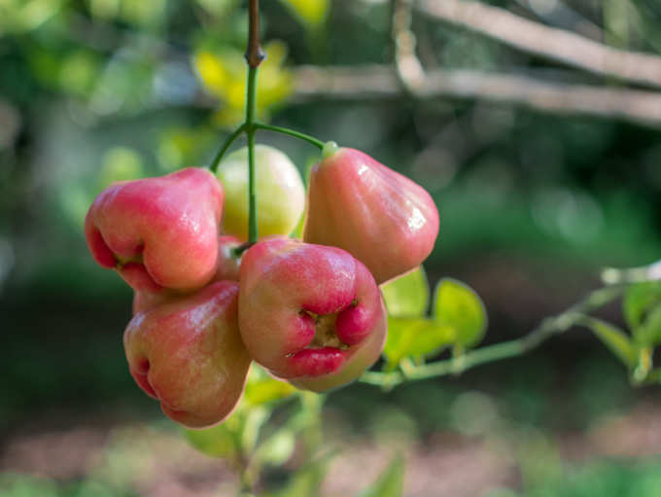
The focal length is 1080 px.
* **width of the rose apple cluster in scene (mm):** 93
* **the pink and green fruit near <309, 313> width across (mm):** 47
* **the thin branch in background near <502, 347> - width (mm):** 6
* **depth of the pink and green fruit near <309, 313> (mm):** 307
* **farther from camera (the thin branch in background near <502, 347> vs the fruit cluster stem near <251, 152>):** thin branch in background
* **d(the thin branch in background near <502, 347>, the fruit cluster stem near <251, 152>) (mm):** 150
